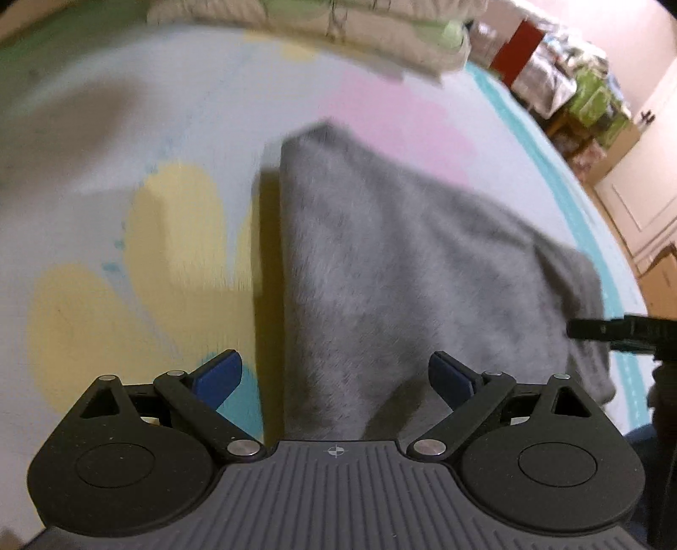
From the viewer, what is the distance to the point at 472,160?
14.66 inches

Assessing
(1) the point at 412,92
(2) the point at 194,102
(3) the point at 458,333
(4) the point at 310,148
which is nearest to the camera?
(3) the point at 458,333

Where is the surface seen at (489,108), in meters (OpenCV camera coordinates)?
(0.350, -0.399, 0.582)

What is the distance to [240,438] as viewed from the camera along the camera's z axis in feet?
0.212

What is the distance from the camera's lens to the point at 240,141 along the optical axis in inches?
9.46

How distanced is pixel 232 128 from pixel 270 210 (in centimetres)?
10.5

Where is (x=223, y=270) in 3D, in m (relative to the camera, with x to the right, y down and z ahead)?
(-0.065, -0.007, 0.175)

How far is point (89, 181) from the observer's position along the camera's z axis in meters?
0.171

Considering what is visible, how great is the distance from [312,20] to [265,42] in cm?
10.8

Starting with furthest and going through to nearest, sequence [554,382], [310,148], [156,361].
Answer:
[310,148], [156,361], [554,382]

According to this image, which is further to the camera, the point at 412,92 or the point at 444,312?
the point at 412,92

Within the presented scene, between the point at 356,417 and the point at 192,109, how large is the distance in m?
0.291

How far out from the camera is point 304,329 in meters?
0.150

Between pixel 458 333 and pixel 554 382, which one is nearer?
pixel 554 382

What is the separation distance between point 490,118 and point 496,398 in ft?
2.121

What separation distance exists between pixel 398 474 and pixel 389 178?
190mm

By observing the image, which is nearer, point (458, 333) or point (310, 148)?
point (458, 333)

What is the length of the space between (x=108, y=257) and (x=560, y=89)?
185.6cm

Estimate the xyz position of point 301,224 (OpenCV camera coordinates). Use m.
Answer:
(-0.019, -0.032, 0.172)

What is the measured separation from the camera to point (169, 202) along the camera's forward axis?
0.187 metres

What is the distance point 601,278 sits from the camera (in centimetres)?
36.6

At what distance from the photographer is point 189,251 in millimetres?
174

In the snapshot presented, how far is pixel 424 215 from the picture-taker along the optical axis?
20.1 cm
